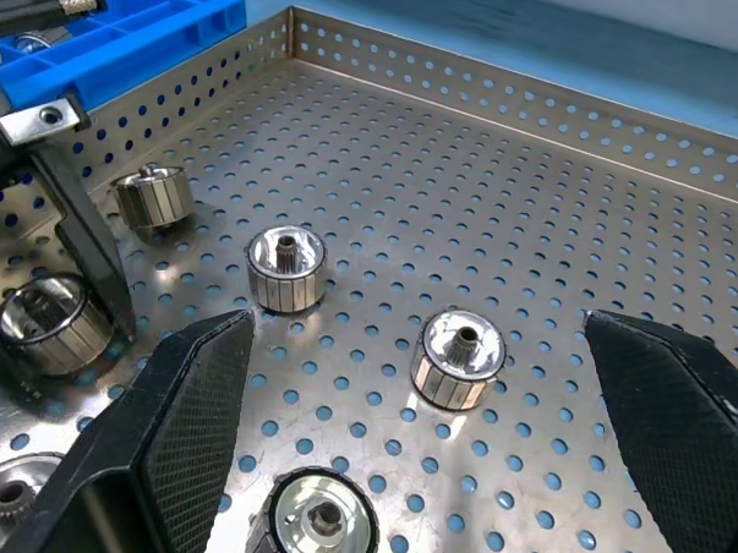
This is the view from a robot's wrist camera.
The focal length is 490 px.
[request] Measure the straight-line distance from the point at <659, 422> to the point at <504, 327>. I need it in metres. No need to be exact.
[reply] The actual distance between the point at <659, 422> and the point at <504, 327> is close to 0.16 m.
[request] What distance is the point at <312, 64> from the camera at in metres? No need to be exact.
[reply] The camera is separated from the point at <312, 64> by 0.39 m.
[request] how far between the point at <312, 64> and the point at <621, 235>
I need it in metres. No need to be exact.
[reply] As the crow flies, the point at <312, 64> to the point at <621, 235> is 0.27 m.
